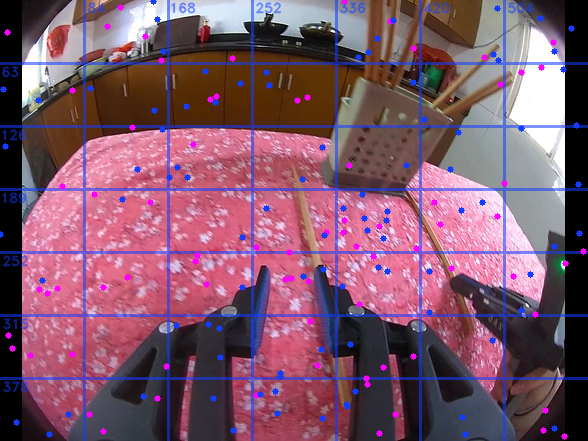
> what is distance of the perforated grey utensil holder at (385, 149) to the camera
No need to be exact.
23 centimetres
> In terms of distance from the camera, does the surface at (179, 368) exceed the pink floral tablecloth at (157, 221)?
No
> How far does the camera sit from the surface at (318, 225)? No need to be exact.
22 centimetres
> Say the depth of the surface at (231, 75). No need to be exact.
103 centimetres
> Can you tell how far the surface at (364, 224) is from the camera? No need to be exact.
23 centimetres
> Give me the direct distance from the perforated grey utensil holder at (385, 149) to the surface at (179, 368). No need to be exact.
27 centimetres
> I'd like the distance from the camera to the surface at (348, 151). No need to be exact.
23 centimetres
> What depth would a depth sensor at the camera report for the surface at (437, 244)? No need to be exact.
23 centimetres
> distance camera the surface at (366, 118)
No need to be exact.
19 centimetres
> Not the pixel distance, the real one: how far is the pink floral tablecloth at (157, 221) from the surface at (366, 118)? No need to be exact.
25 centimetres
